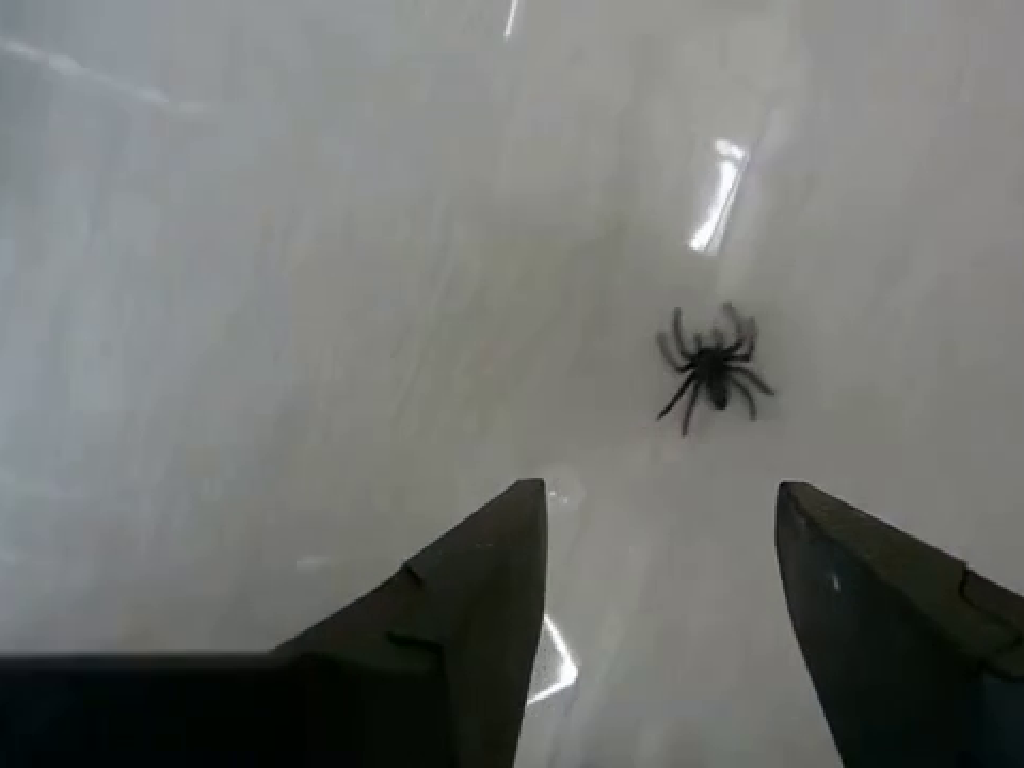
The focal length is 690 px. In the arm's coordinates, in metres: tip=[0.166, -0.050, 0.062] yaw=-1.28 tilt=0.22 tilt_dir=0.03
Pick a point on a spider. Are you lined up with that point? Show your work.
Spider: pixel (709, 368)
Going straight down, the gripper lands at: (625, 426)
Gap right in the image ≈ 0.022 m
Gap up in the image ≈ 0.015 m
Image right, in the arm's axes = (cos(yaw), sin(yaw)) = (cos(-1.28), sin(-1.28)) = (0.287, -0.958)
Image up, in the arm's axes = (-sin(yaw), cos(yaw)) = (0.958, 0.287)
Move = gap right × image right + gap up × image up = 0.022 × (0.287, -0.958) + 0.015 × (0.958, 0.287) = (0.021, -0.017) m
Target = tip + move = (0.166, -0.050) + (0.021, -0.017) = (0.187, -0.067) m
Distance to move = √(0.021² + (-0.017)²) = 0.027 m
Lined up (within 0.02 m)? 0.027 ≥ 0.02, so no
